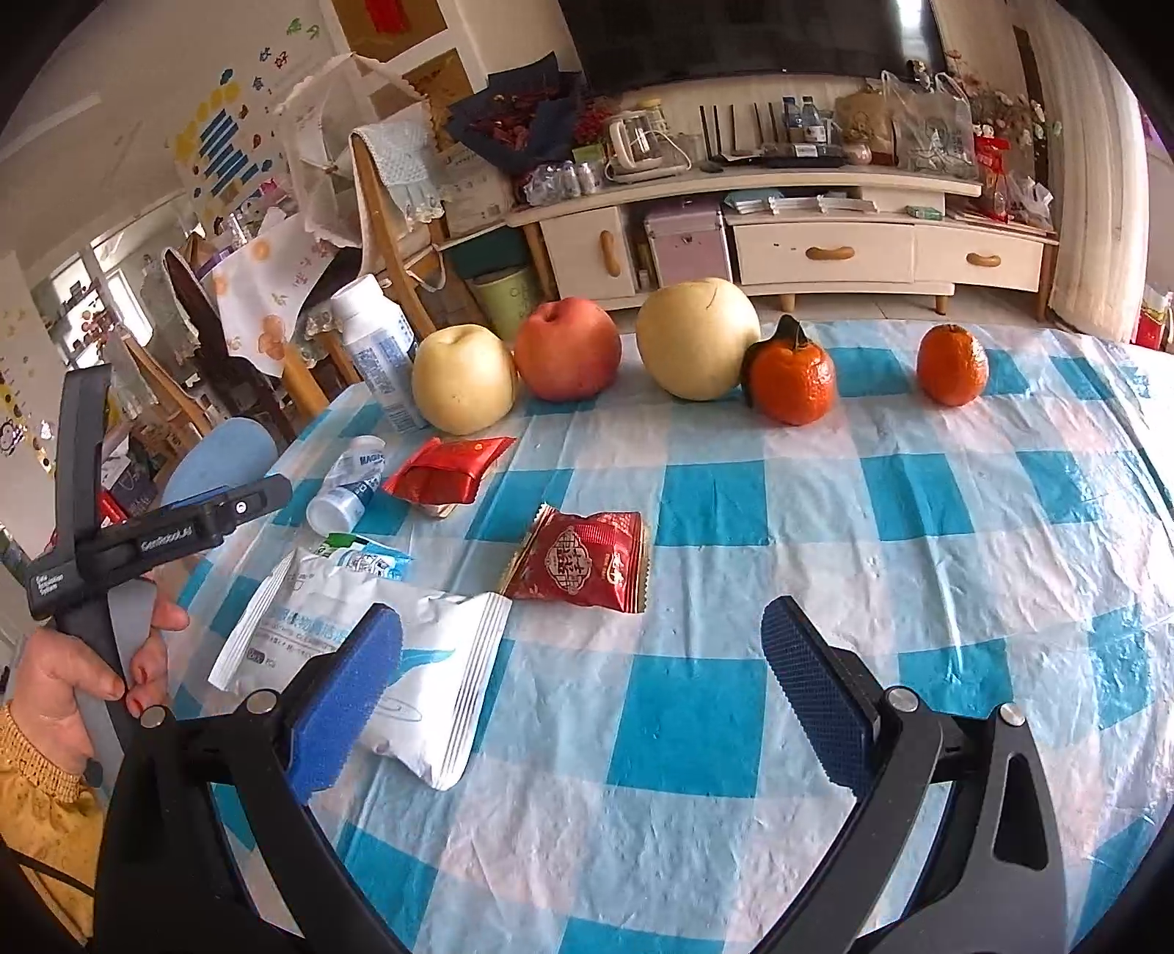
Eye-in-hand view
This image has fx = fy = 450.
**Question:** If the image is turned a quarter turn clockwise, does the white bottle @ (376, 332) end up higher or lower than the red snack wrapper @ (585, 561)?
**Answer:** higher

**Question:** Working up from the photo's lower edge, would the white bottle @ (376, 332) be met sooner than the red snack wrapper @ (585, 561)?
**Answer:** no

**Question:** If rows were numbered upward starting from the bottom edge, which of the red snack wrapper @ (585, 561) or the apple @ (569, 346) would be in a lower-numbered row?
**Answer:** the red snack wrapper

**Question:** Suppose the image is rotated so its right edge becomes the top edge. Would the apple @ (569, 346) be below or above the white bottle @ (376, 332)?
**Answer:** above

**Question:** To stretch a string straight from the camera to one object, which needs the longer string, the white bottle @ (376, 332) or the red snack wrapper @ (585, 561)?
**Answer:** the white bottle

